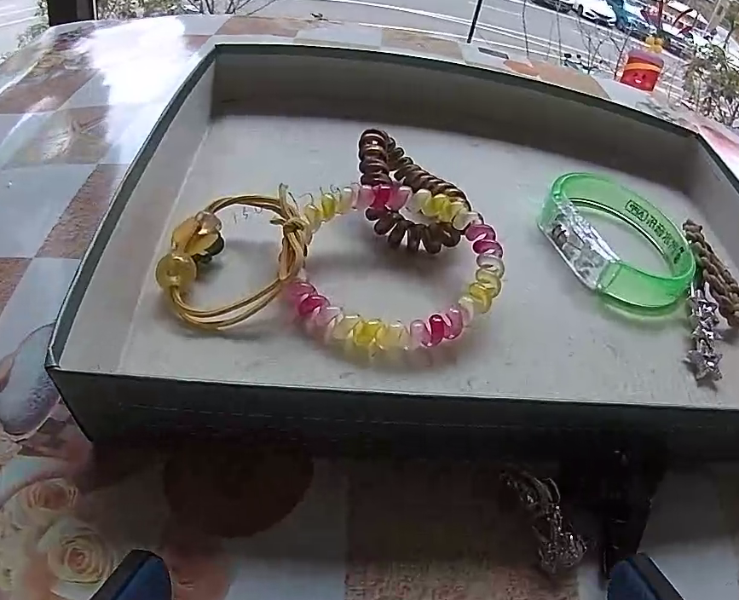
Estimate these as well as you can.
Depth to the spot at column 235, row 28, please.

about 14.7 inches

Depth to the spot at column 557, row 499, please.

about 4.9 inches

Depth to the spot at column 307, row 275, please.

about 7.0 inches

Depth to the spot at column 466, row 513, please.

about 5.1 inches

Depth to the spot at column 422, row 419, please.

about 4.7 inches

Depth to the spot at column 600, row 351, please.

about 6.9 inches

